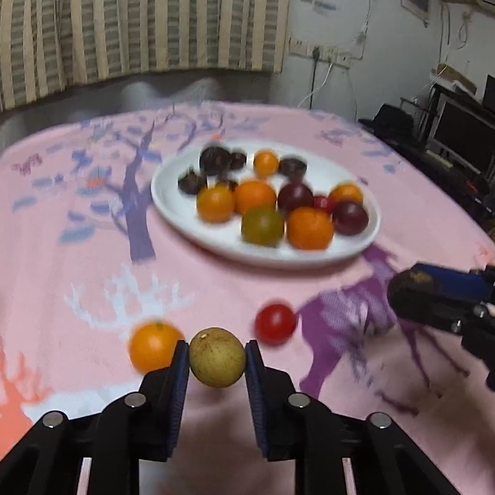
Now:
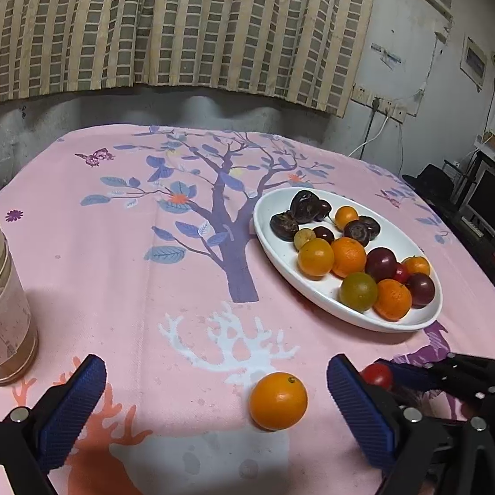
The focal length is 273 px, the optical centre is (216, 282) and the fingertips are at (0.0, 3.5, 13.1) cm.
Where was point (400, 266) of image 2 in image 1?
[324, 198]
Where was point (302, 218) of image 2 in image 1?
[211, 171]
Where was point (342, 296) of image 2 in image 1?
[245, 237]
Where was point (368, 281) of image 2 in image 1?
[273, 216]
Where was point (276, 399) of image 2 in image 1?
[149, 345]
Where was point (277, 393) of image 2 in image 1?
[149, 341]
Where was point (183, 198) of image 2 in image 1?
[99, 181]
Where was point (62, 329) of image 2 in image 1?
out of view
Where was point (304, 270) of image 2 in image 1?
[204, 220]
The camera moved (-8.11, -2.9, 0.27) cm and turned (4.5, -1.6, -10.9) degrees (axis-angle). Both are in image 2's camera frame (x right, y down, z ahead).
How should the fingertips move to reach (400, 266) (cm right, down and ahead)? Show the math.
Same point in image 1: (324, 198)
Lens distortion: too large to triangulate
Depth by eye ≈ 26.8 cm
Right of the camera ≈ 21.7 cm
Down from the camera ≈ -1.8 cm
Offset = (right, down, depth) - fingertips = (21.7, -1.8, 26.8) - (0.0, 3.5, 13.1) = (21.7, -5.3, 13.7) cm
Would closing now pinch that exact spot? no
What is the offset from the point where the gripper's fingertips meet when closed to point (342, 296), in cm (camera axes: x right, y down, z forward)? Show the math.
Same point in image 1: (245, 237)
Lens distortion: too large to triangulate
Depth by eye ≈ 23.1 cm
Right of the camera ≈ 11.6 cm
Down from the camera ≈ 1.2 cm
Offset = (right, down, depth) - fingertips = (11.6, 1.2, 23.1) - (0.0, 3.5, 13.1) = (11.6, -2.3, 10.0) cm
Would closing now pinch that exact spot? no
